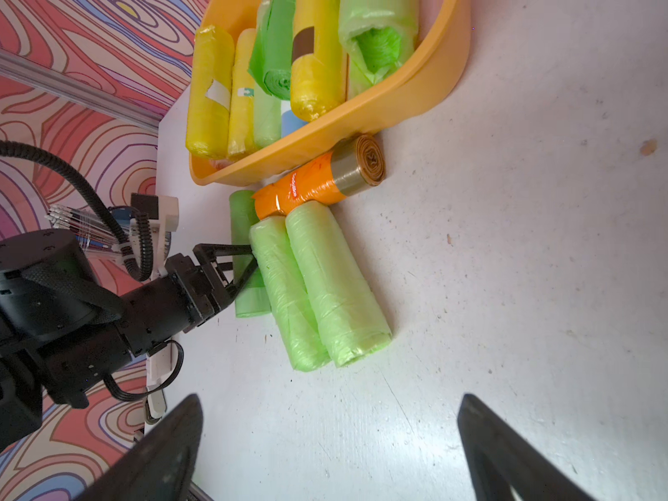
i need the depth for point (76, 218)
No need to be exact.

Approx. 49 cm.

How far is point (413, 466) from me, looking through this camera? No need to be exact.

Approx. 22 cm.

Check whether point (51, 104) lies at a greater depth than point (592, 155). (Y/N)

Y.

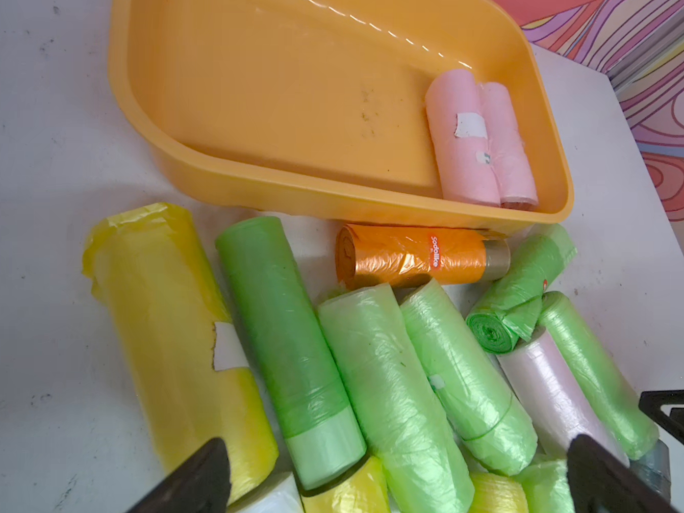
i need the depth for point (451, 198)
No need to be exact.

Approx. 30 cm.

How far is point (42, 459) from me, looking through this camera? No need to be exact.

Approx. 18 cm.

Check whether point (415, 440) lies at a greater depth than point (66, 64). (Y/N)

N.

